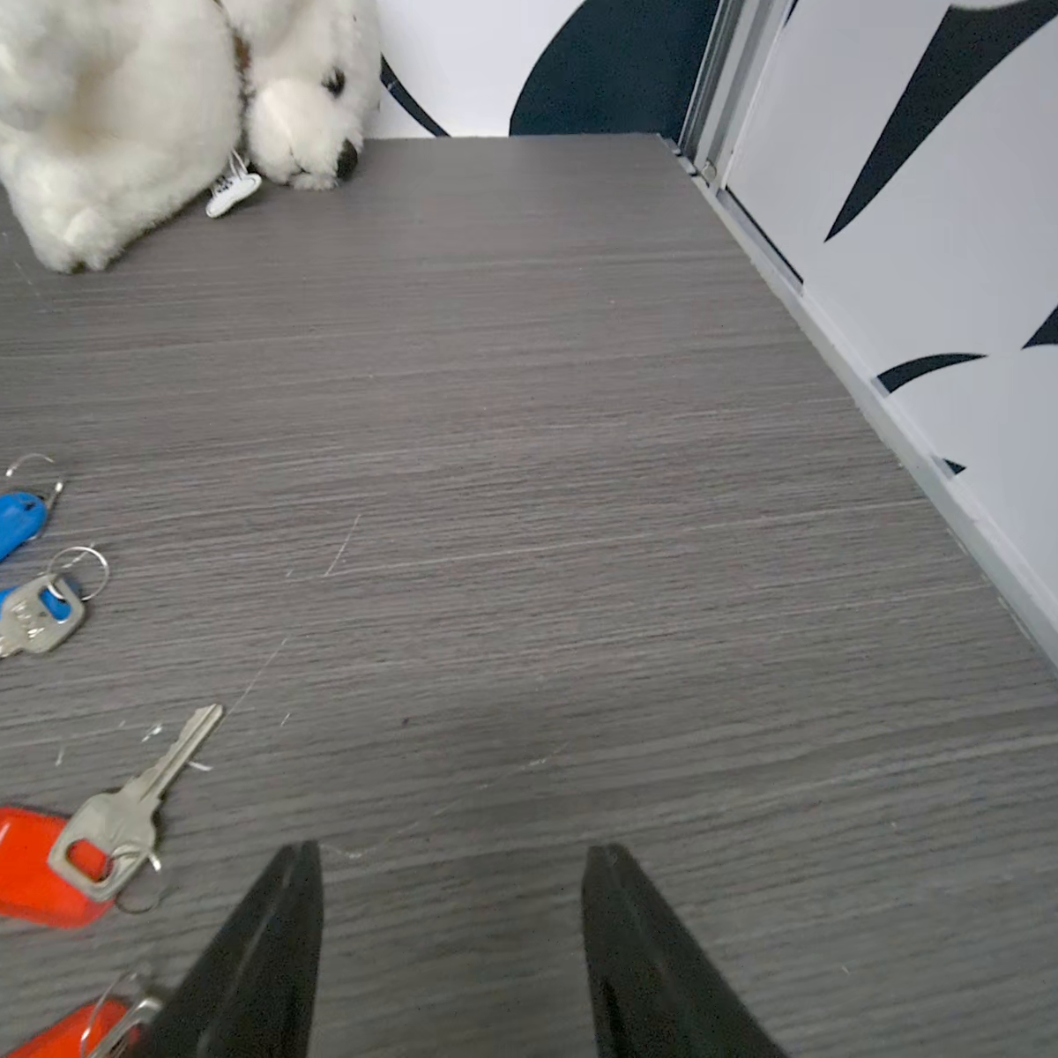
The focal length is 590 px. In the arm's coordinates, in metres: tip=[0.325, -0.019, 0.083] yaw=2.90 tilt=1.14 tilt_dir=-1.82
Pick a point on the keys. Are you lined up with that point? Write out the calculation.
Keys: pixel (18, 871)
Spot straight below the gripper: (466, 935)
Gap right in the picture ~ -0.117 m
Gap up in the picture ~ 0.011 m
Picture right, in the arm's axes = (cos(yaw), sin(yaw)) = (cos(2.90), sin(2.90)) = (-0.971, 0.239)
Picture up, in the arm's axes = (-sin(yaw), cos(yaw)) = (-0.239, -0.971)
Move = gap right * picture right + gap up * picture up = -0.117 * (-0.971, 0.239) + 0.011 * (-0.239, -0.971) = (0.111, -0.039) m
Target = tip + move = (0.325, -0.019) + (0.111, -0.039) = (0.436, -0.058) m
Distance to move = sqrt(0.111**2 + (-0.039)**2) = 0.118 m
Lined up (within 0.02 m)? 0.118 >= 0.02, so no
